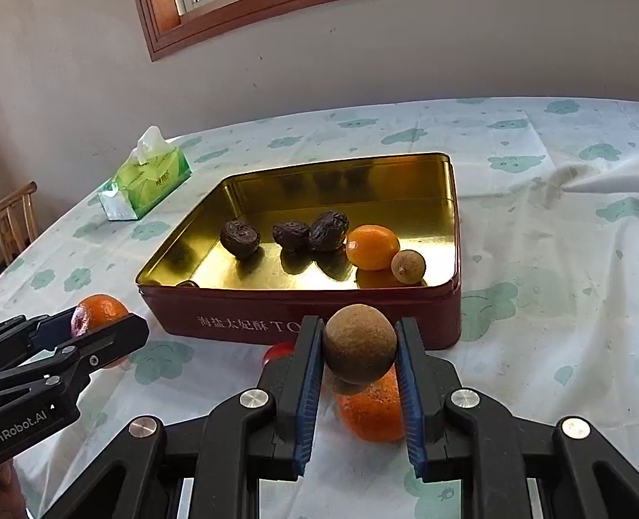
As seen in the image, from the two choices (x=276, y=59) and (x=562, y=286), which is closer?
(x=562, y=286)

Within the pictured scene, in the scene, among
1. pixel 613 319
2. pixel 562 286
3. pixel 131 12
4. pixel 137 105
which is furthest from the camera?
pixel 137 105

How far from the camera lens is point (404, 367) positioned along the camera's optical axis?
95 mm

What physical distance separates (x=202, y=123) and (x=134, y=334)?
3.021ft

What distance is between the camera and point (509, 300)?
218 mm

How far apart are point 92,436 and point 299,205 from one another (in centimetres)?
29.5

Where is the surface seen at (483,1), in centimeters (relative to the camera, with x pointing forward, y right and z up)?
(51.7, 29.3, 47.8)

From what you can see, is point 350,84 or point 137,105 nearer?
point 350,84

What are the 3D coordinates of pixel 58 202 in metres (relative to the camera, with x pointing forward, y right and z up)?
(1.669, -1.455, 0.278)

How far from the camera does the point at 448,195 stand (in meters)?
0.307

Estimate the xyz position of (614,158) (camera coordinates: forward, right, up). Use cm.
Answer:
(31.8, 34.0, 11.3)

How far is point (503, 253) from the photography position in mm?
254

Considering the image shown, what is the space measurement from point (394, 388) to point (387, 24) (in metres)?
0.704

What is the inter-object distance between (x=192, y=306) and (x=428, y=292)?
6.23 inches

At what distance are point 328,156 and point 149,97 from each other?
0.808m

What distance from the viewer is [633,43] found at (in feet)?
1.374

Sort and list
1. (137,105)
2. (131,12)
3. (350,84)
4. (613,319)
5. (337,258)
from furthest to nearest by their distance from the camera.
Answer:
(137,105) → (131,12) → (350,84) → (337,258) → (613,319)

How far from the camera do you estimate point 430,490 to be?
0.145m

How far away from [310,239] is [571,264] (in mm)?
210

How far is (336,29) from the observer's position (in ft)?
2.194

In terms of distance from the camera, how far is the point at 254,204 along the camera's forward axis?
399 mm

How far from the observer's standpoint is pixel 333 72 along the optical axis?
73.4 centimetres

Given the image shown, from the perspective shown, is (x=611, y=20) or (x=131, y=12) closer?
(x=611, y=20)
